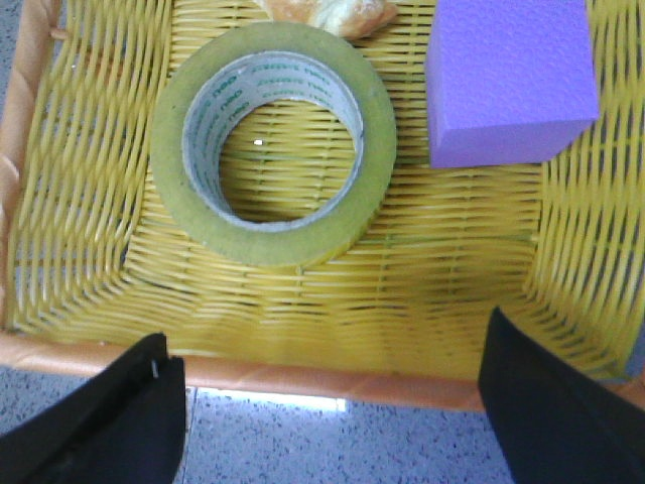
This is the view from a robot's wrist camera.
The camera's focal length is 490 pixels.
Tell me the width of the yellow-green tape roll at <258, 65> in the real world.
about 10.9 cm

How far off is the yellow basket at <381, 323> from whoever took this picture?
about 24.0 cm

